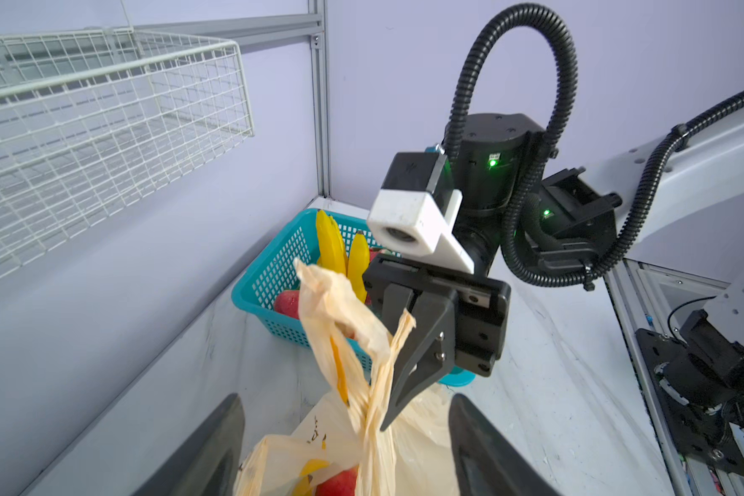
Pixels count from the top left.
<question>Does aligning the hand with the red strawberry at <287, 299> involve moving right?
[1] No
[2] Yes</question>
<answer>[1] No</answer>
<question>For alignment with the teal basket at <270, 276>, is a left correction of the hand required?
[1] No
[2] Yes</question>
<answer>[2] Yes</answer>
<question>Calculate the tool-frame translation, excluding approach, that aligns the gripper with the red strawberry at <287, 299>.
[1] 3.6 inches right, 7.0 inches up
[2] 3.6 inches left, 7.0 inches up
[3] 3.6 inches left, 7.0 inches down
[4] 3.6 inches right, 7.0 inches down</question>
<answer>[3] 3.6 inches left, 7.0 inches down</answer>
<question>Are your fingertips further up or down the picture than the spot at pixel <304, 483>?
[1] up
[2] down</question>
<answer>[1] up</answer>
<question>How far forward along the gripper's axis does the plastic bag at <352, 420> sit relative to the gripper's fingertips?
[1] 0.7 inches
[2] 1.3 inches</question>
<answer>[2] 1.3 inches</answer>
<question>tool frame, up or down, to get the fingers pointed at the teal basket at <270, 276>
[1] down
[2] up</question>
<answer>[1] down</answer>
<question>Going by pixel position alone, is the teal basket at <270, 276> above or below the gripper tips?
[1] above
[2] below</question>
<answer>[1] above</answer>
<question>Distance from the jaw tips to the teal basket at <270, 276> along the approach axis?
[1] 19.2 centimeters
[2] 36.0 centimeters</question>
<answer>[2] 36.0 centimeters</answer>
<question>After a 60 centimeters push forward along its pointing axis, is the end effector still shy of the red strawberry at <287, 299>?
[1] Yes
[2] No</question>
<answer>[2] No</answer>
